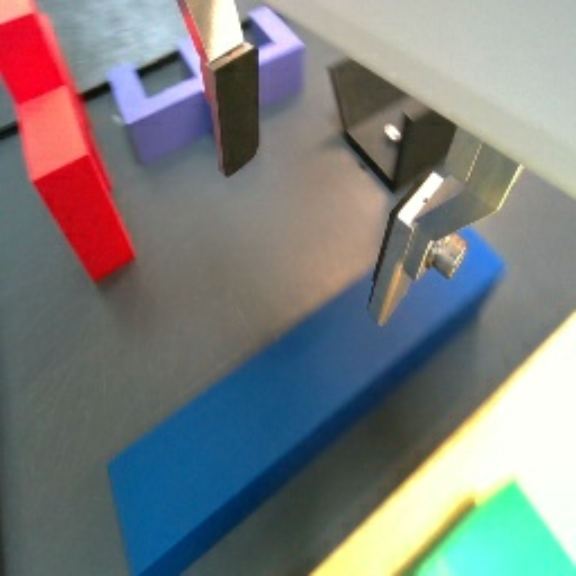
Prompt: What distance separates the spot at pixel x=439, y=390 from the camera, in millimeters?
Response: Somewhere near 190 mm.

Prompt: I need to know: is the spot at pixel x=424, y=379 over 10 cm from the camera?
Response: yes

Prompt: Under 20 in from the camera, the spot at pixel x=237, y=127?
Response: yes

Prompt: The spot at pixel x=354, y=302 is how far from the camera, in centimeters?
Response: Estimated at 17.4 cm.

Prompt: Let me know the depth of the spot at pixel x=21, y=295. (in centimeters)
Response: I'd say 23.4 cm.

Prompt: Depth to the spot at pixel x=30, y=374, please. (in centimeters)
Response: Close to 20.7 cm.

